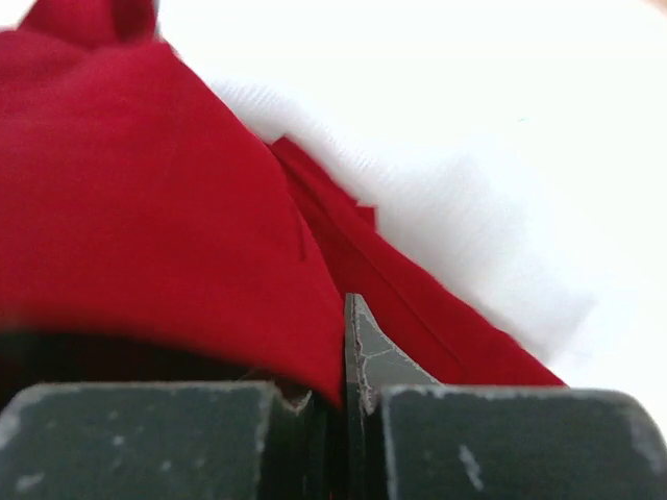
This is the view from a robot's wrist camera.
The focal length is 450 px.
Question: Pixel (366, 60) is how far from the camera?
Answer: 27.5 cm

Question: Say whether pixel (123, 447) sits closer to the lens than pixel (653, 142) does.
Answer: yes

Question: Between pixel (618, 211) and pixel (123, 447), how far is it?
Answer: 27.8 cm

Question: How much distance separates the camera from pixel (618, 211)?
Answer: 24.6 cm

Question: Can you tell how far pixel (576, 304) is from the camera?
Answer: 25.3 cm

